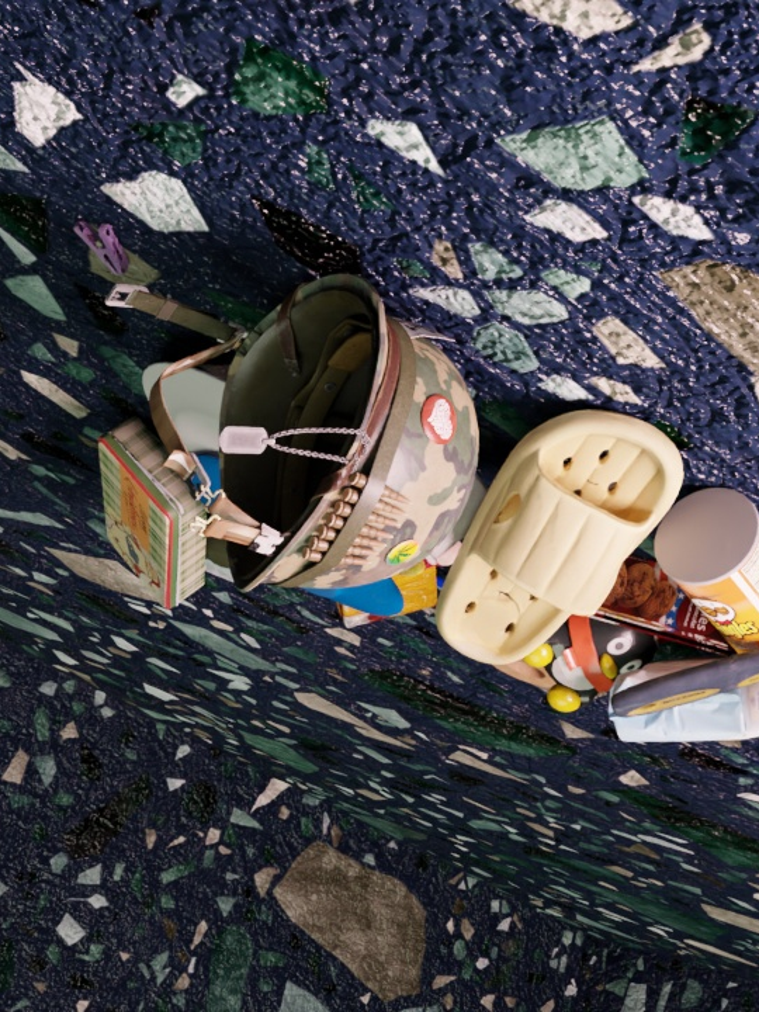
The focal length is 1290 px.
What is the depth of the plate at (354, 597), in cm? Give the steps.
Edge pixels: (193, 473), (392, 616)
True size ≈ 20.9 cm
Size in pixels = √((392 − 193)² + (616 − 473)²) = 245 px
Depth = focal length × true size / size in pixels = 1290 × 20.9 / 245 = 110.0 cm
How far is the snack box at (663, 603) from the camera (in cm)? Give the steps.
Edge pixels: (600, 607), (732, 650)
True size ≈ 11.3 cm
Size in pixels = √((732 − 600)² + (650 − 607)²) = 139 px
Depth = focal length × true size / size in pixels = 1290 × 11.3 / 139 = 104.9 cm
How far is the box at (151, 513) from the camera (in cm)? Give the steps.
Edge pixels: (99, 439), (200, 587)
True size ≈ 17.5 cm
Size in pixels = √((200 − 99)² + (587 − 439)²) = 179 px
Depth = focal length × true size / size in pixels = 1290 × 17.5 / 179 = 126.1 cm
